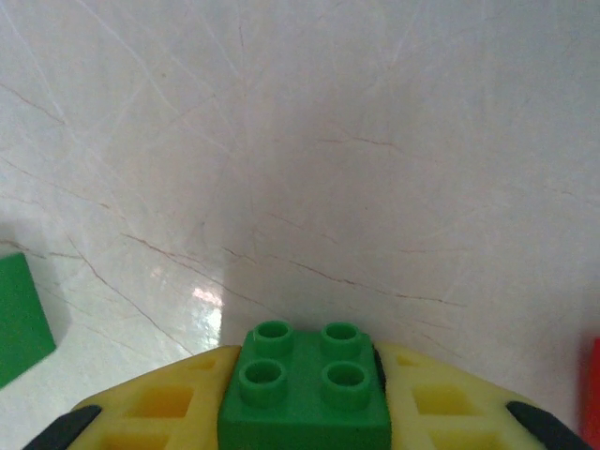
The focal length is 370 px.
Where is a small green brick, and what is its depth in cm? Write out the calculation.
Pixel: (305, 391)
Endpoints: (229, 385), (380, 385)
Apparent size = 380 - 229 = 151 px
Actual size ≈ 2.9 cm
Distance from the camera = focal length · actual size / apparent size = 370 · 2.9 / 151 = 7.1 cm
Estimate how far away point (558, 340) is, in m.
0.089
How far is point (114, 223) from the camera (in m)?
0.098
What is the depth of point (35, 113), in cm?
9.4
